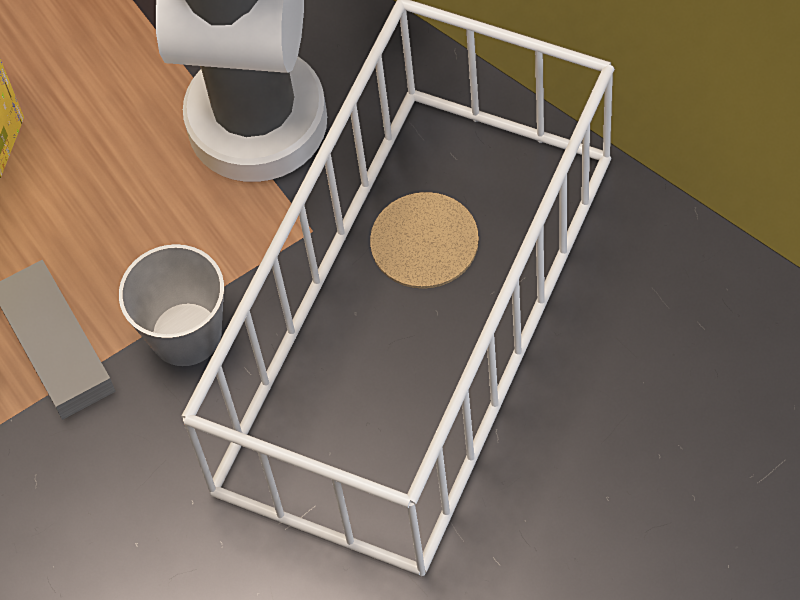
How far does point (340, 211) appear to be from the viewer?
176.9 cm

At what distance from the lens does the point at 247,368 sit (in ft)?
5.77

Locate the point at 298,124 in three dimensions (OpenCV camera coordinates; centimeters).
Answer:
(-8.6, -14.9, 182.5)

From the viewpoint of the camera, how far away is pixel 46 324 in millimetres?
1761

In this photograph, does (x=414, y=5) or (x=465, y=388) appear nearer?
(x=465, y=388)

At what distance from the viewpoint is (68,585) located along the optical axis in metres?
1.68

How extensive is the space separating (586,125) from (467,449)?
270 mm

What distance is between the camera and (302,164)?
1842mm

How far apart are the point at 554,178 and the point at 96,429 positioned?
0.42 m

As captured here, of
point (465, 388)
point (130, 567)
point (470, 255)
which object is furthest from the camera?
point (470, 255)

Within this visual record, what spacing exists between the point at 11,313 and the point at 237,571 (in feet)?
0.96

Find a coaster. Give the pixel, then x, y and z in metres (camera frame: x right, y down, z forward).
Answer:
[424,240], at (0.021, -0.050, 1.799)

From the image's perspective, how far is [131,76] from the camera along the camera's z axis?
1.90 meters

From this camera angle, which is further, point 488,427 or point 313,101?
point 313,101

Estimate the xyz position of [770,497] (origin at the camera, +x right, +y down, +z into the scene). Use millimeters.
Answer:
(288, 154, 1673)

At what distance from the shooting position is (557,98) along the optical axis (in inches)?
107.63

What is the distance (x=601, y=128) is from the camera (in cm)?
270.8

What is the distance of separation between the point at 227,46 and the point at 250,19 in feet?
0.10

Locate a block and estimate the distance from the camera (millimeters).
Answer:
(53, 340), 1754 millimeters
